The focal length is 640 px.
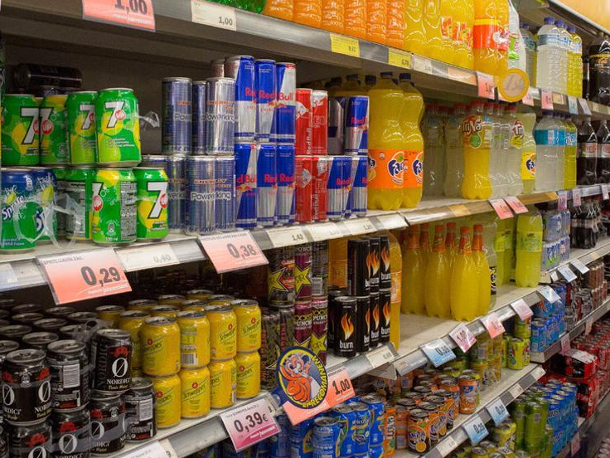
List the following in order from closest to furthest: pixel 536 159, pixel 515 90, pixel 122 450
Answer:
pixel 122 450, pixel 515 90, pixel 536 159

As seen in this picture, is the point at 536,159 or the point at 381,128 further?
the point at 536,159

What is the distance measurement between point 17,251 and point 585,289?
12.2ft

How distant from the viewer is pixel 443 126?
3103mm

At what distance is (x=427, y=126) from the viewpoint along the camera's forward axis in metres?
3.05

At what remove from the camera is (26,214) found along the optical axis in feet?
4.11

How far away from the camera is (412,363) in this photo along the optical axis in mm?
2254

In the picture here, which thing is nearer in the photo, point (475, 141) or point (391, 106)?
point (391, 106)

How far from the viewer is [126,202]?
51.9 inches

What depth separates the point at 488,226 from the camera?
10.5 ft

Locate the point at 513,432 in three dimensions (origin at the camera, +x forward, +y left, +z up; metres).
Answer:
(3.11, -1.00, -0.97)

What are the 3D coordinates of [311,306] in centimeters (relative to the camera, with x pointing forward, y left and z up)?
(187, -2, -23)

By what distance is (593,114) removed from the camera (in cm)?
368

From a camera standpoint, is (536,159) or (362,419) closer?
(362,419)

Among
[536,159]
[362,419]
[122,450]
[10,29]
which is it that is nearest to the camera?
[122,450]

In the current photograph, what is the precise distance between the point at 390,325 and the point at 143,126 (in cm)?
110

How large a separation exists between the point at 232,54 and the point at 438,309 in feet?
4.74

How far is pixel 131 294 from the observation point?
2.02 meters

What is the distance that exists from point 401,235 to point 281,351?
1.31 metres

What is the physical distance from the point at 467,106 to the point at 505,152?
1.65 ft

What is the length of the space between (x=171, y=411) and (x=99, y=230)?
0.47 meters

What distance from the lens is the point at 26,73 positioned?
1.53 m

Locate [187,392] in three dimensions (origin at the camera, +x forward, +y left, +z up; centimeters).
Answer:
(150, 28, -38)
